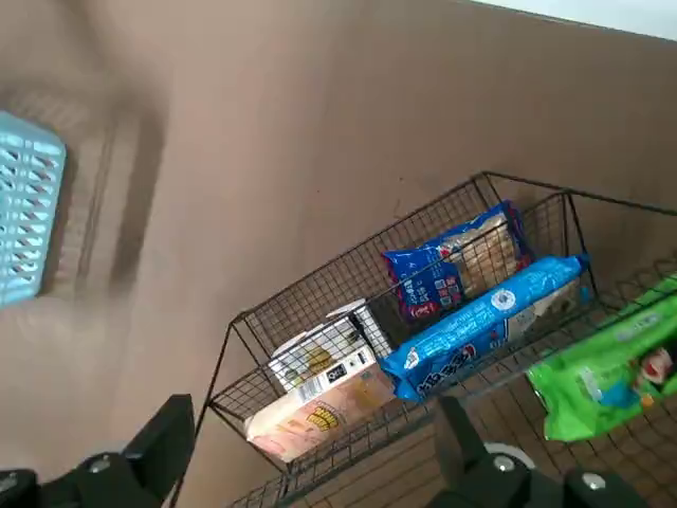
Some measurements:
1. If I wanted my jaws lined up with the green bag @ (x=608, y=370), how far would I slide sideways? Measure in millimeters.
151 mm right
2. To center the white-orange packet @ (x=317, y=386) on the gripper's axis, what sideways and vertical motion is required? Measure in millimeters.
15 mm left; 109 mm down
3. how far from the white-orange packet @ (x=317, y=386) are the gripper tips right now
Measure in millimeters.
Approximately 275 mm
